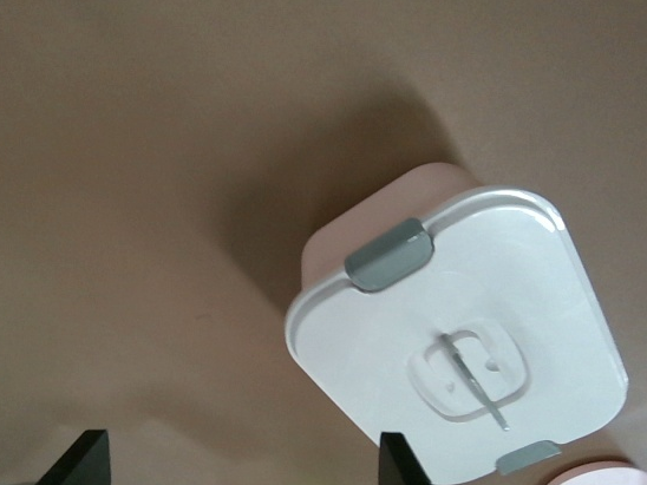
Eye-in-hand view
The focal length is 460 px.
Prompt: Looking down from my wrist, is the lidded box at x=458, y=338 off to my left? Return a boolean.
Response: False

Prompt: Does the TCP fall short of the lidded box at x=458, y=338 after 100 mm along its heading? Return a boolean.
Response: True

